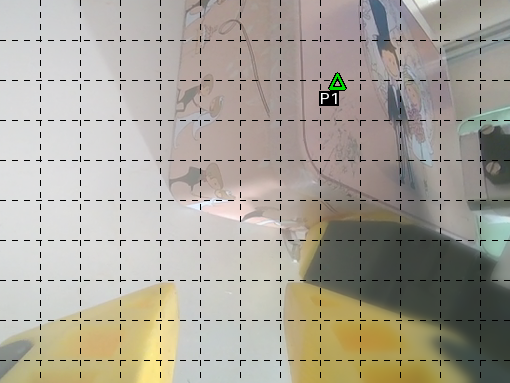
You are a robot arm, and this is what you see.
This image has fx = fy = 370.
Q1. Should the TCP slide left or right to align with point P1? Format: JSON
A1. {"value": "right"}

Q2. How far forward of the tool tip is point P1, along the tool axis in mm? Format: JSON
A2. {"value_mm": 96}

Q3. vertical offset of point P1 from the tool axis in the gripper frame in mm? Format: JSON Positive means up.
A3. {"up_mm": 34}

